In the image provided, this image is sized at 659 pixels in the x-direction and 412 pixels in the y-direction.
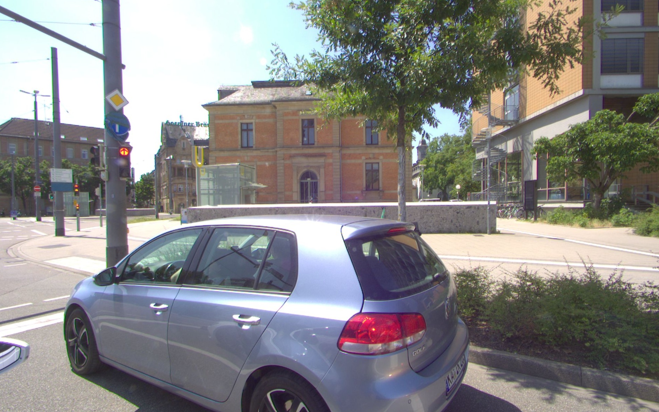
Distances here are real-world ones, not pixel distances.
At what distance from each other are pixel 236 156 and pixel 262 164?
2.74 metres

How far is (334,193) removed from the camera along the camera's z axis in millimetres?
32584

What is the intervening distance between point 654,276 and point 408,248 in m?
6.46

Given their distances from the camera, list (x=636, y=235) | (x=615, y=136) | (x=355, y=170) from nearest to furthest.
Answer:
1. (x=636, y=235)
2. (x=615, y=136)
3. (x=355, y=170)

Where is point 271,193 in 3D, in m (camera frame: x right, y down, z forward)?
(-5.74, -1.19, 33.69)

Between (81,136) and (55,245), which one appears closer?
(55,245)

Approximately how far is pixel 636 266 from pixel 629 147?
1252 centimetres

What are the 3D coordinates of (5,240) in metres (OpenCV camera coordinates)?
(-16.42, 1.66, 17.25)

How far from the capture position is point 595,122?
19.0 metres

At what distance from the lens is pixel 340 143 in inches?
1307

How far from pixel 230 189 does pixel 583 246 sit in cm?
2081

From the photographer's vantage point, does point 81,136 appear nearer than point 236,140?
No

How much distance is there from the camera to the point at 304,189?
43.6 meters

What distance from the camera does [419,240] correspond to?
261cm

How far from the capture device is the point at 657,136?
644 inches

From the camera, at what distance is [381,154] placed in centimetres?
3311

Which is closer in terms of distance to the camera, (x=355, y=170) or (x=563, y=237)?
(x=563, y=237)

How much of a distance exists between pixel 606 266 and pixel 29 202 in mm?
92577

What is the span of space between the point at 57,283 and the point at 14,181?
74.5 m

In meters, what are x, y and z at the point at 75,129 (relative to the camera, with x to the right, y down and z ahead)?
(-58.05, -16.86, 78.19)

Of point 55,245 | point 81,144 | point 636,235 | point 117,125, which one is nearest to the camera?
point 117,125

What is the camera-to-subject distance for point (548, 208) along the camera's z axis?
2491 cm

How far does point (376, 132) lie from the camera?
488 centimetres
